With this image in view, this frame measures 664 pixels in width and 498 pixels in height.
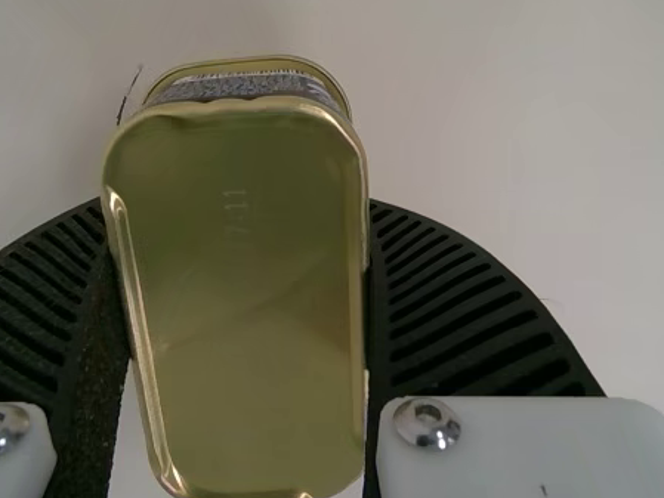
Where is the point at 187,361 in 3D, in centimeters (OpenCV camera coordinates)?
(-2.9, 2.2, 11.5)

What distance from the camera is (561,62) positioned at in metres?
0.18

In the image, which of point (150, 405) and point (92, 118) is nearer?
point (150, 405)

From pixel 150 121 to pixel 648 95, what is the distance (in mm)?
163

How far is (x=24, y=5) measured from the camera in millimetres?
171

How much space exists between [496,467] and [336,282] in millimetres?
52

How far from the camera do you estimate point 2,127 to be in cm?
18.6

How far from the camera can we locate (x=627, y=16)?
0.18 metres

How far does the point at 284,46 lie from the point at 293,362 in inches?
4.21

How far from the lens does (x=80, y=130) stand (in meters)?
0.19

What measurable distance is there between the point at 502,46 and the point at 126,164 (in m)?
0.13

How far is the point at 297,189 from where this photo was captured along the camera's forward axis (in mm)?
103

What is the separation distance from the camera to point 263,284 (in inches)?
4.32

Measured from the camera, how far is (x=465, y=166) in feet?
0.64

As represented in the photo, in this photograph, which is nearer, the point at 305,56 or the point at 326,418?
the point at 326,418

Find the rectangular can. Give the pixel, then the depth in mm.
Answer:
[237, 314], 112 mm

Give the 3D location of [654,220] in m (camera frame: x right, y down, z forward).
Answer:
(0.110, -0.010, 0.204)

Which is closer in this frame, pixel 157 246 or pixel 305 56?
pixel 157 246
